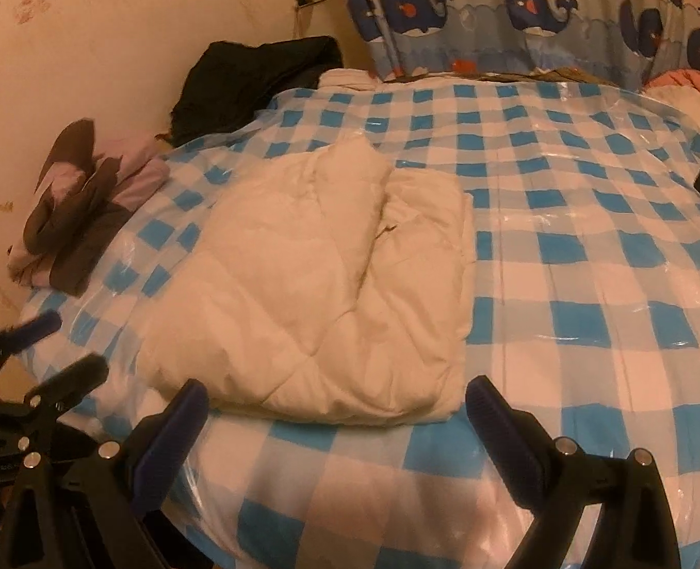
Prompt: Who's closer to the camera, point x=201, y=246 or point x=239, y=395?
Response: point x=239, y=395

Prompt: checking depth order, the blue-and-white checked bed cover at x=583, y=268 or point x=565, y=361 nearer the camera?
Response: point x=565, y=361

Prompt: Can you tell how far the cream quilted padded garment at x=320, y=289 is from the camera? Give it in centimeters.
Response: roughly 22.6 cm

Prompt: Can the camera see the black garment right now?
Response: yes

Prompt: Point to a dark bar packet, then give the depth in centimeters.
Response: I don't see any dark bar packet in this image.

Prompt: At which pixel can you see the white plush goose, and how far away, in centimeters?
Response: I'd need a view that shows the white plush goose, and this one doesn't.

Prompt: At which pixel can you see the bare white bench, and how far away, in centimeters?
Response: I can't find the bare white bench in this picture.

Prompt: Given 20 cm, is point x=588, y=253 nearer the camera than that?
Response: no

